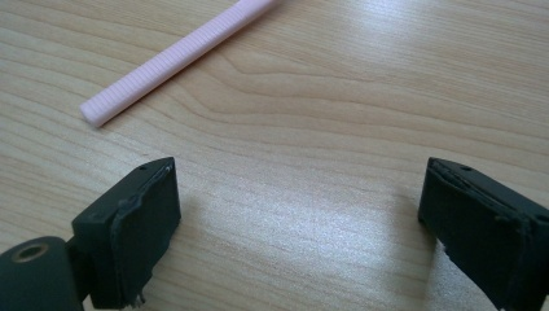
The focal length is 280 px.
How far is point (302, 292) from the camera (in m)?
0.090
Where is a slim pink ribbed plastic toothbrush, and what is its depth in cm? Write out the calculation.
Location: (175, 55)
Endpoints: (172, 46), (186, 65)
Size in pixels = sqrt((186 - 172)^2 + (65 - 46)^2) = 24 px
True size ≈ 1.1 cm
Distance from the camera = focal length * true size / size in pixels = 280 * 1.1 / 24 = 12.8 cm
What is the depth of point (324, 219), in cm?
10.0
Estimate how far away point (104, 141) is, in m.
0.116
